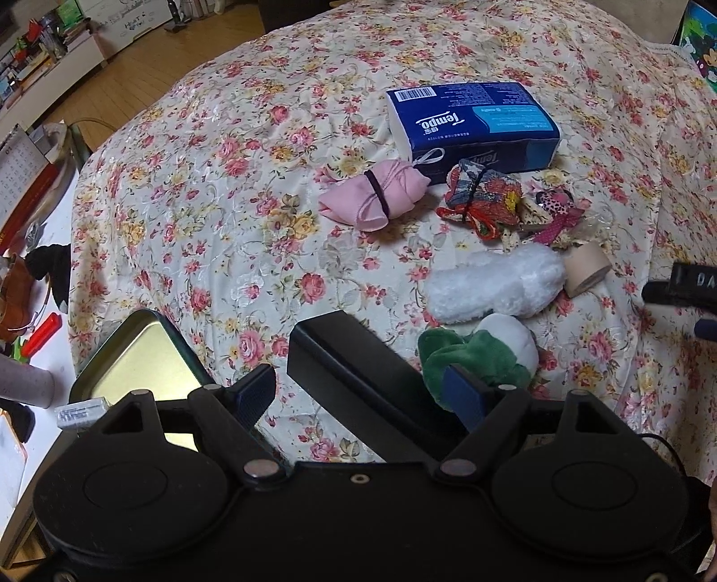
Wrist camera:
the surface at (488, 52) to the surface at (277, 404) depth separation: 14.4 centimeters
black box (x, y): (340, 353)
